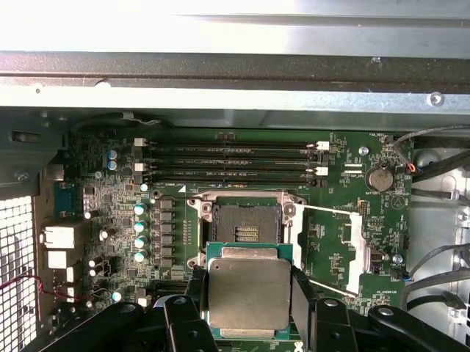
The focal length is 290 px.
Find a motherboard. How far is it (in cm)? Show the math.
Position in the image: (162, 192)
Endpoints: (88, 219), (407, 222)
Apparent size = √((407 − 88)² + (222 − 219)²) = 319 px
True size ≈ 28.2 cm
Depth = focal length × true size / apparent size = 290 × 28.2 / 319 = 25.6 cm
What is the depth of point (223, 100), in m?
0.100
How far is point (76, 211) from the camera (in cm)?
25.5
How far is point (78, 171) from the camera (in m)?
0.251
